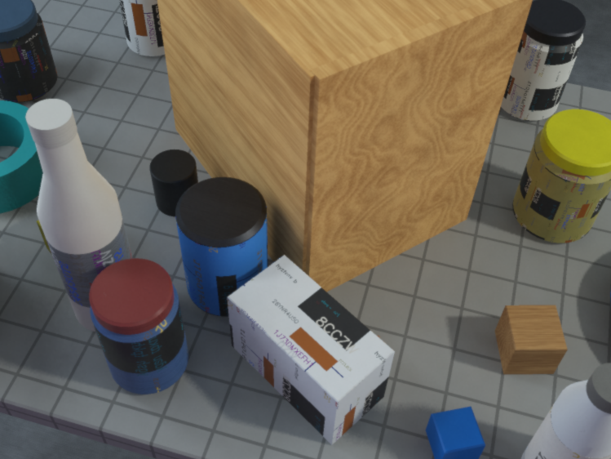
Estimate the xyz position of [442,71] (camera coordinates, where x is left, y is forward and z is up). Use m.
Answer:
(-0.100, 0.568, 0.116)

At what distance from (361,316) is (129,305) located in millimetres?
221

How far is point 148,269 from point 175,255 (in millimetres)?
144

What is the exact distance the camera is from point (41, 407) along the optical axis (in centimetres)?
63.2

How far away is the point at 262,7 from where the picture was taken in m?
0.545

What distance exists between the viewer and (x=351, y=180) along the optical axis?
602 millimetres

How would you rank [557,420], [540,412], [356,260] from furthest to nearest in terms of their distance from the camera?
[356,260] → [540,412] → [557,420]

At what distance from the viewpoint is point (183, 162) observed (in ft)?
2.411

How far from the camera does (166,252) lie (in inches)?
28.85

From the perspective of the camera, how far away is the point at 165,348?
0.595 m

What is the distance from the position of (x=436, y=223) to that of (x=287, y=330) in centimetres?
21.5

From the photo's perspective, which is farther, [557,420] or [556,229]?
[556,229]

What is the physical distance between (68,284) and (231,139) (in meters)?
0.188

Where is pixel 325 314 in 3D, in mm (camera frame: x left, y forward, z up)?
(-16, 604, -66)

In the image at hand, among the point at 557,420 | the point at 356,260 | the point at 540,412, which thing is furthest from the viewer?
the point at 356,260

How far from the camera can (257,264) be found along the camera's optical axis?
649 millimetres

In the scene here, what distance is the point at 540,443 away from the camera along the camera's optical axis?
0.564m

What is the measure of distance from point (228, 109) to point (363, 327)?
22.0 cm

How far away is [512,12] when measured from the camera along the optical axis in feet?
1.855

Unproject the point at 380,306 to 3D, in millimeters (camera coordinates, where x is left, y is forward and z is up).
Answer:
(-68, 702, -70)

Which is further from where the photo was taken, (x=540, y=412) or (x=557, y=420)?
(x=540, y=412)

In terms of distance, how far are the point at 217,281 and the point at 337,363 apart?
130mm
